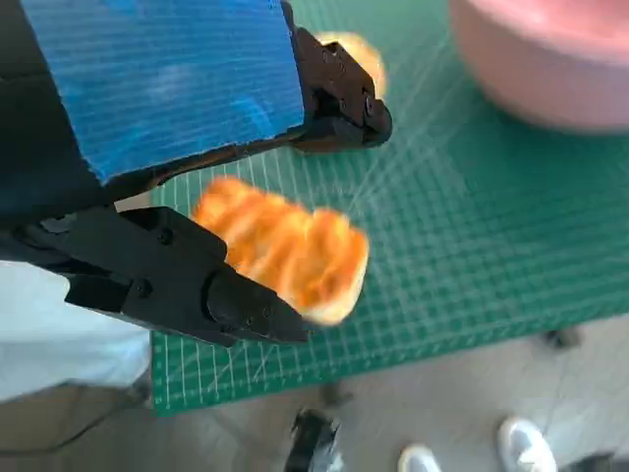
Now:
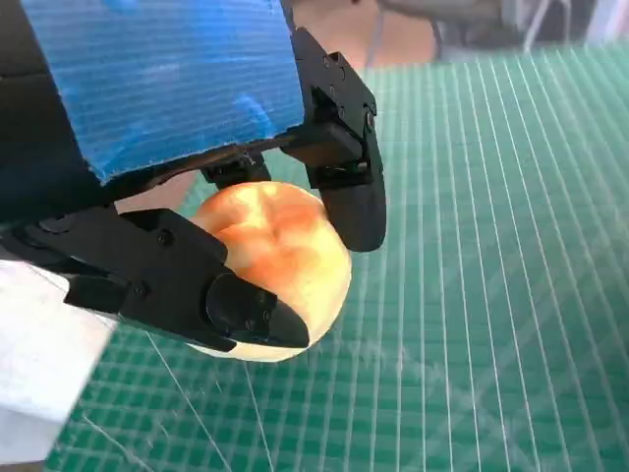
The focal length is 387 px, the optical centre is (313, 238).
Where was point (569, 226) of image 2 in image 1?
[426, 24]
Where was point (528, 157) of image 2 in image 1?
out of view
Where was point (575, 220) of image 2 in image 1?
[428, 20]
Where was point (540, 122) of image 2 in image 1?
out of view
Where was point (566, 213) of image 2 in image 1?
[423, 17]
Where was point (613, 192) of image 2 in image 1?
out of view
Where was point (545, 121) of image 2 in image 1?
out of view
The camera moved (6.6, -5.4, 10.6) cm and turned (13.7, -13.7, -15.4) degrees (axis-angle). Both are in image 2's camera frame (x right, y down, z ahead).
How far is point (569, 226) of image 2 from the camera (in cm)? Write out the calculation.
Same point in image 1: (426, 24)
Lens distortion: small
Without the rotation = (426, 24) rotated by (-13.7, 13.7, 15.4) degrees = (564, 164)
Disparity in y = 164 - 226 = -62 px
Pixels from centre = 164 - 238 = -74 px
Depth = (focal length * move down - pixels from centre * move ahead) / disparity = (387 * (-5.4) - (-74) * 10.6) / (-62) = (-2089.8 - (-784.4)) / (-62) = -1305.4 / (-62) = 21.1 cm
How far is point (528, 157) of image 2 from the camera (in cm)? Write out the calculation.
Same point in image 1: out of view, so can't triangulate
Depth: about 24.4 cm
